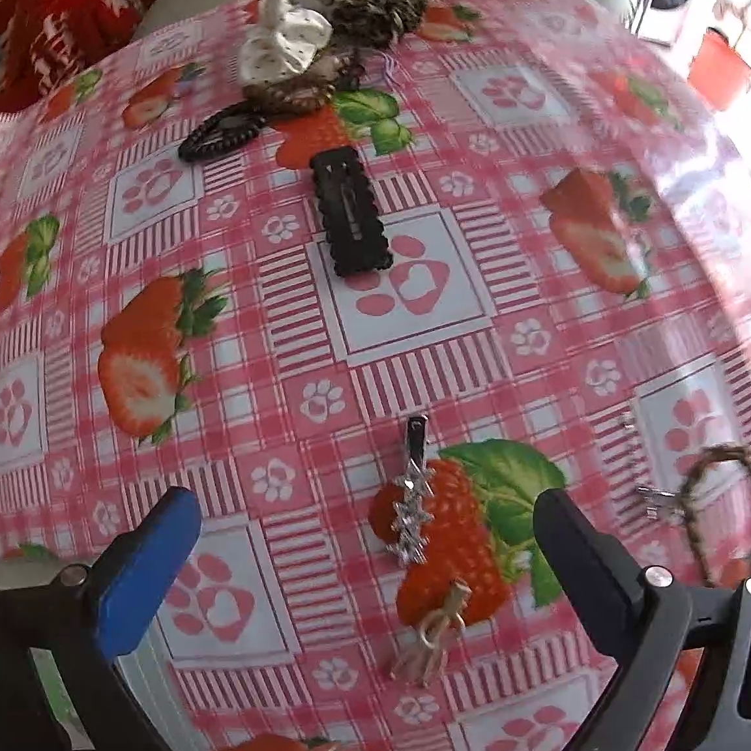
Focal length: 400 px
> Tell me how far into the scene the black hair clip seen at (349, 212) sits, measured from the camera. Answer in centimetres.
19.1 centimetres or so.
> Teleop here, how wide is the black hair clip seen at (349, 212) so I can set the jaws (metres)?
I'd put it at 0.028 metres.
